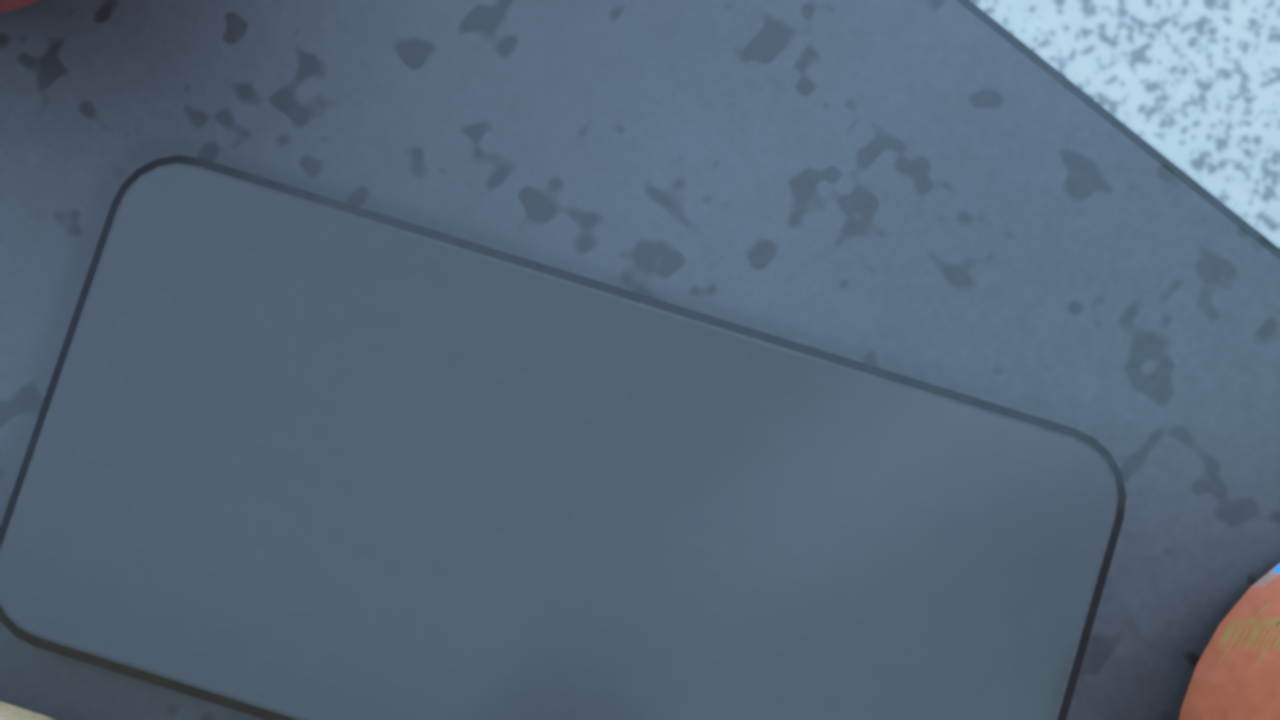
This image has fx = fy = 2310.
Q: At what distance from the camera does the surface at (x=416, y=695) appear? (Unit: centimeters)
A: Maybe 32.9 cm.
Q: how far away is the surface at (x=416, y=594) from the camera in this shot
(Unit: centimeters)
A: About 33.1 cm from the camera.
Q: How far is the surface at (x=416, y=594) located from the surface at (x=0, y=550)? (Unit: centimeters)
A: roughly 6.0 cm
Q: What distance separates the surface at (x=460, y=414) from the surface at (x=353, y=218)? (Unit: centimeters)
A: Around 3.3 cm, point to point.
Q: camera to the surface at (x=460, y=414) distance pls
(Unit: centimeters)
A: That's 33.4 cm.
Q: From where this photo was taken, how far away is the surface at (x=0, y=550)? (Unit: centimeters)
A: It's 33.1 cm away.
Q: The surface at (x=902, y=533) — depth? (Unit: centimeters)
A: Looks like 33.2 cm.
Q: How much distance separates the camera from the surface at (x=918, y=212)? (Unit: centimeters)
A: 34.6 cm from the camera.
